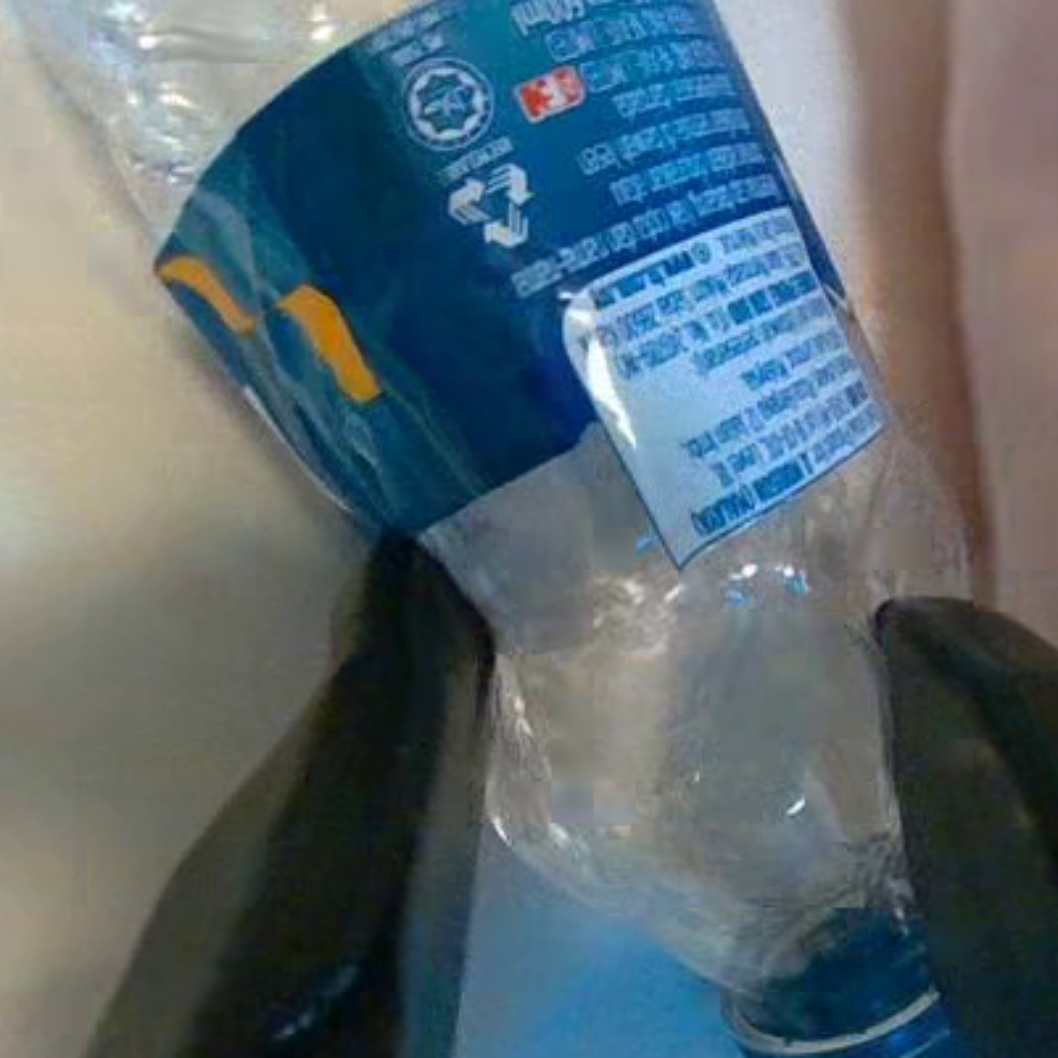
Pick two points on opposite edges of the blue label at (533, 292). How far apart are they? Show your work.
Actual size ≈ 5.2 cm
Edges: (271, 416), (786, 174)
Size in pixels = √((786 − 271)² + (416 − 174)²) = 569 px
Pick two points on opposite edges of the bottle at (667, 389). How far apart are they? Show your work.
Actual size ≈ 4.6 cm
Edges: (404, 532), (843, 295)
Size in pixels = √((843 − 404)² + (532 − 295)²) = 499 px
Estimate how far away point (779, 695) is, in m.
0.095
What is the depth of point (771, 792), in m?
0.097
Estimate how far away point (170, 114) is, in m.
0.097
